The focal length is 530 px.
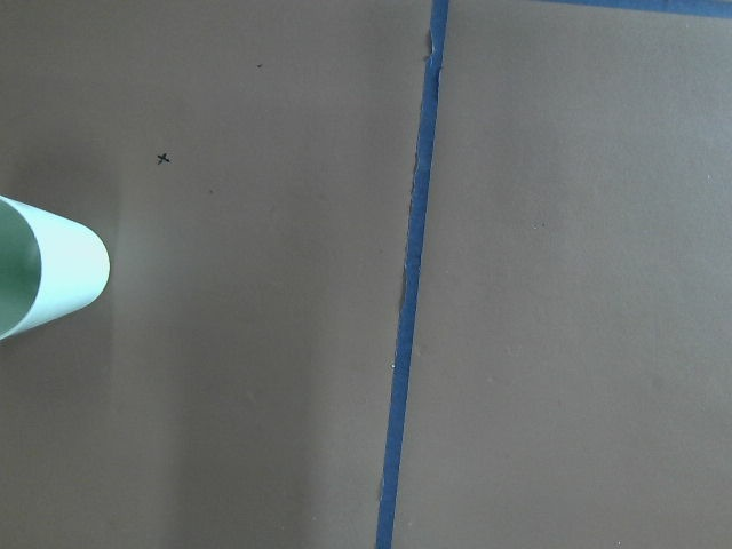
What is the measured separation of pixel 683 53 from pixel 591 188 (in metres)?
0.100

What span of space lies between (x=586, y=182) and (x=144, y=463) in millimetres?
332

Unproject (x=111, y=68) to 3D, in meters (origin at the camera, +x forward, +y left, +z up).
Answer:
(0.335, 0.163, 0.130)

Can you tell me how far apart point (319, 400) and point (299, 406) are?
14 millimetres

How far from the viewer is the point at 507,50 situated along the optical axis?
0.329m

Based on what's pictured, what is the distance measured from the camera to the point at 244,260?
1.101ft

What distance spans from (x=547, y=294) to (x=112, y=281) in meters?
0.275

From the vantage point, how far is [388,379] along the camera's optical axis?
334 mm

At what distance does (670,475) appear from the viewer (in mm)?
331

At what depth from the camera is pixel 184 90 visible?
1.097 ft

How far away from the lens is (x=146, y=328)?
0.338m

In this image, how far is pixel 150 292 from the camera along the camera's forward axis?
1.107ft

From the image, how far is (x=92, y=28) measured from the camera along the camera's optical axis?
335mm

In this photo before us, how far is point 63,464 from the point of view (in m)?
0.340

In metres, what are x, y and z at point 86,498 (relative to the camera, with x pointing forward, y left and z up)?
(0.340, 0.181, -0.146)

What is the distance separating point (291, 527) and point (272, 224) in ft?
0.635

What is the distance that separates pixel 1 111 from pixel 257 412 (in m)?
0.254

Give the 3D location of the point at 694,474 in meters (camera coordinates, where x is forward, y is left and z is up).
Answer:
(0.330, -0.205, -0.126)
